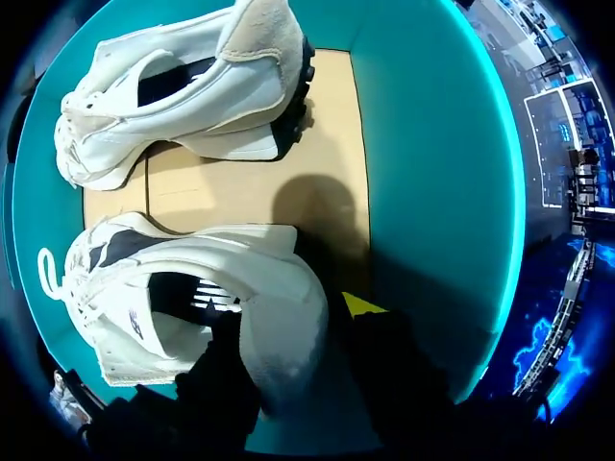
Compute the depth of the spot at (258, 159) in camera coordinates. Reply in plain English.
The spot at (258, 159) has a depth from the camera of 157 mm.
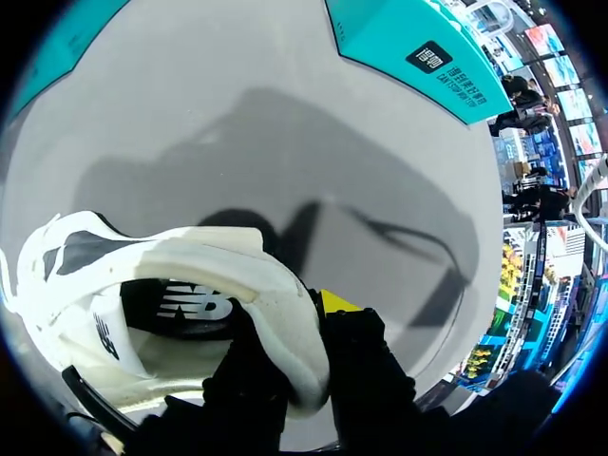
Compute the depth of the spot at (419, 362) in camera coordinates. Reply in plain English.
The spot at (419, 362) has a depth from the camera of 238 mm.
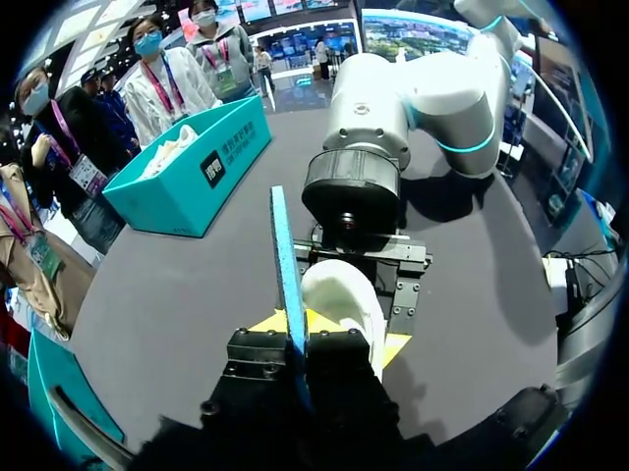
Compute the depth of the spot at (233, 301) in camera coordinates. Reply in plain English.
The spot at (233, 301) has a depth from the camera of 249 mm.
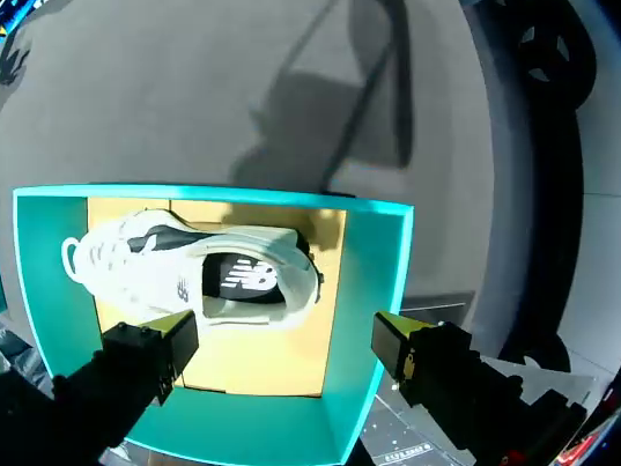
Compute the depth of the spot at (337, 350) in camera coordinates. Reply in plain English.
The spot at (337, 350) has a depth from the camera of 278 mm.
